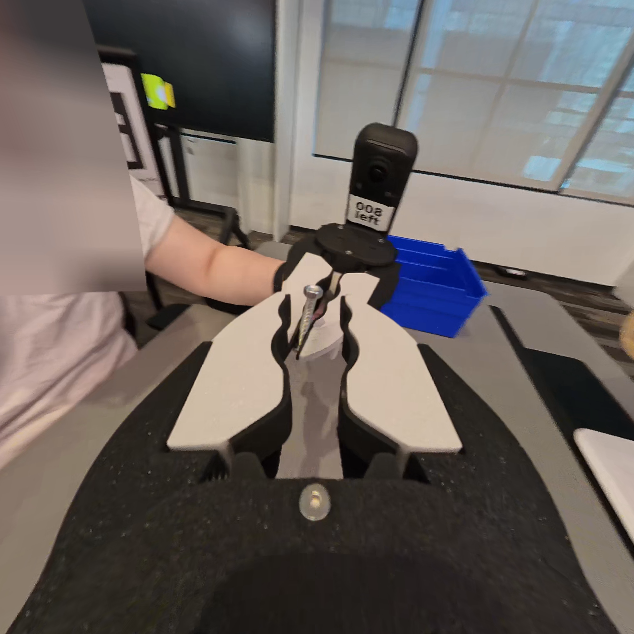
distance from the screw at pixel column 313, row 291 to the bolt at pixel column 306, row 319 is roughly 19mm
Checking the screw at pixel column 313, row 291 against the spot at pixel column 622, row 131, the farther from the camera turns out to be the spot at pixel column 622, row 131.
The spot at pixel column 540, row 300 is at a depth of 638mm.
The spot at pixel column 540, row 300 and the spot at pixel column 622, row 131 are 2762mm apart.
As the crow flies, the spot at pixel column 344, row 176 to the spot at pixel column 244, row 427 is 2905mm.
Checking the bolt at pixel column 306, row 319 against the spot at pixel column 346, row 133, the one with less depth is the bolt at pixel column 306, row 319.
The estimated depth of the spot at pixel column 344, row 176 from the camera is 2597mm.
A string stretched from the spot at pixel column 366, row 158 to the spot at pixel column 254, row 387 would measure 189mm.
